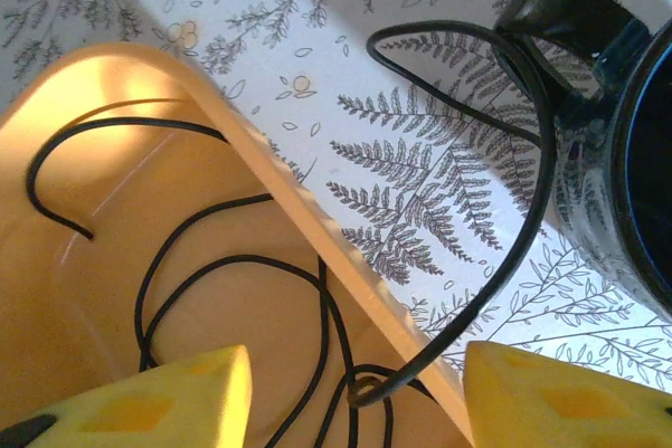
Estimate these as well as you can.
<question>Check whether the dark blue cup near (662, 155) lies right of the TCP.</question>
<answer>Yes</answer>
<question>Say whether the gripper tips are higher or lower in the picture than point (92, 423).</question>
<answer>Higher</answer>
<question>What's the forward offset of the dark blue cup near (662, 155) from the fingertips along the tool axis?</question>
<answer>2.9 inches</answer>
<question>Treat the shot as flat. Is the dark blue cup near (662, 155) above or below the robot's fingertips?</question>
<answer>Above</answer>
